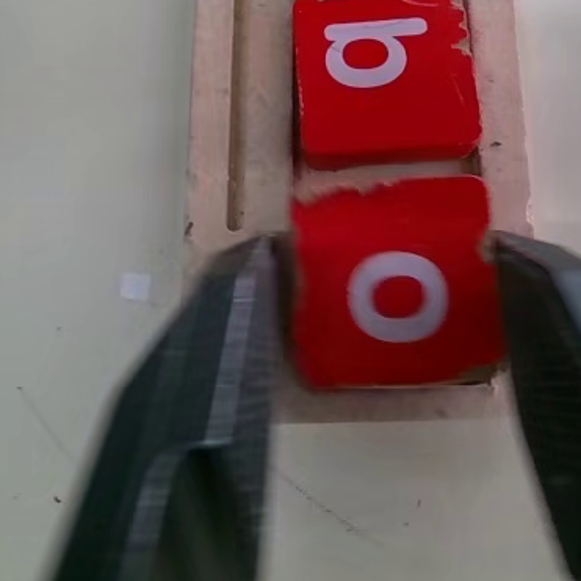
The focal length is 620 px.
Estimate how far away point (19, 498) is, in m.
0.100
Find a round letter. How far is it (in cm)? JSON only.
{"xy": [381, 267], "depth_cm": 9.1}
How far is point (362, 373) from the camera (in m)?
0.093
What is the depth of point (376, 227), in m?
0.091
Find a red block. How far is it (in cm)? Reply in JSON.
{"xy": [384, 61], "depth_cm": 10.7}
